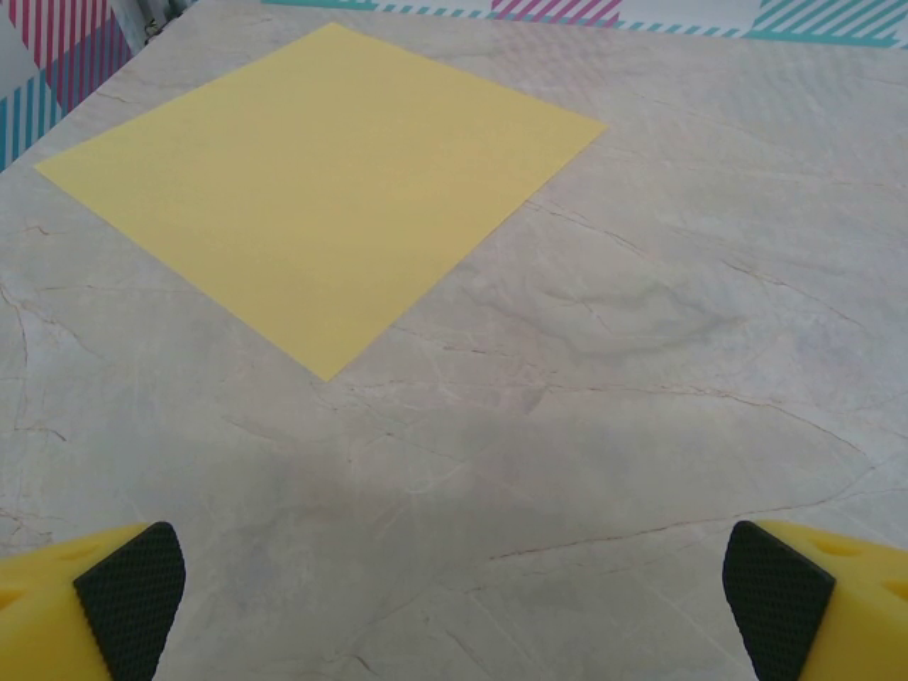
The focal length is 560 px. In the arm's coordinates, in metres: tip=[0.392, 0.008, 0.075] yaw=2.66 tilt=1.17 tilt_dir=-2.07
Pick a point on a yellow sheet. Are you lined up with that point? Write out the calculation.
Yellow sheet: pixel (314, 185)
Spot straight below the gripper: (445, 639)
Error right in the image ≈ -0.057 m
Error up in the image ≈ 0.183 m
Image right, in the arm's axes = (cos(yaw), sin(yaw)) = (cos(2.66), sin(2.66)) = (-0.886, 0.463)
Image up, in the arm's axes = (-sin(yaw), cos(yaw)) = (-0.463, -0.886)
Move = error right × image right + error up × image up = -0.057 × (-0.886, 0.463) + 0.183 × (-0.463, -0.886) = (-0.034, -0.189) m
Goal = tip + move = (0.392, 0.008) + (-0.034, -0.189) = (0.358, -0.181) m
Length of the move = √((-0.034)² + (-0.189)²) = 0.192 m
Lined up (within 0.02 m)? 0.192 ≥ 0.02, so no
